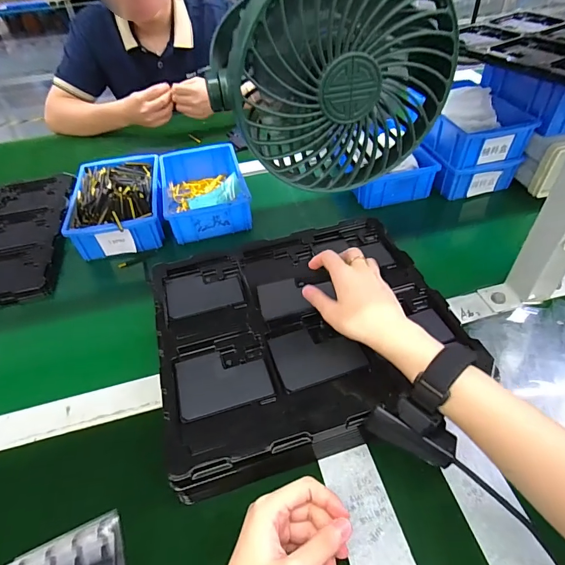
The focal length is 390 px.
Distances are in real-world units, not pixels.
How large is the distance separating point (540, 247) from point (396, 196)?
0.258 m

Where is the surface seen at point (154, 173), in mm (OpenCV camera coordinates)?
(-218, -186, 663)

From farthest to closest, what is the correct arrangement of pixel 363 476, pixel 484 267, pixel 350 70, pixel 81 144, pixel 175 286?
pixel 81 144 → pixel 484 267 → pixel 175 286 → pixel 363 476 → pixel 350 70

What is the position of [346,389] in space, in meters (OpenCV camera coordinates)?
(0.067, 0.111, 0.402)

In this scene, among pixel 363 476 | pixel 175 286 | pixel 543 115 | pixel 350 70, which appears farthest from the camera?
pixel 543 115

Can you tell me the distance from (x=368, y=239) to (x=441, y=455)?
303 mm

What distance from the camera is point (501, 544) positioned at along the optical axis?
1.062ft

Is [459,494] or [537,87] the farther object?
[537,87]

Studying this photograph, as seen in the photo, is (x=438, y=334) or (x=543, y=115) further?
(x=543, y=115)

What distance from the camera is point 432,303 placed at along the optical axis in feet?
1.466

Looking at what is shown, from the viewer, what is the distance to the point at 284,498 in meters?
0.303

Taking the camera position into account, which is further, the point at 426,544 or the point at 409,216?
the point at 409,216

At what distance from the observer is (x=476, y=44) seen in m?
0.648

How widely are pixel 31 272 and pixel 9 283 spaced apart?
3.0 centimetres

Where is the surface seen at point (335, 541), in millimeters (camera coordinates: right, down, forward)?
(39, 189, 285)

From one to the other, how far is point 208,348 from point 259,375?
6.8 centimetres

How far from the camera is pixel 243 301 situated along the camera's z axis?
47.1 cm

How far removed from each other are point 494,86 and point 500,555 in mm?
714

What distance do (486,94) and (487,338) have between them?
447 millimetres

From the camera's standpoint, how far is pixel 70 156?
0.912 m

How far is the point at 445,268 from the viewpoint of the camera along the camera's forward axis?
2.437 feet

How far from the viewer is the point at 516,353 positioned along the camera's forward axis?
1.474 ft

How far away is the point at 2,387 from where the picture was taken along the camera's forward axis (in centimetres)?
75.0
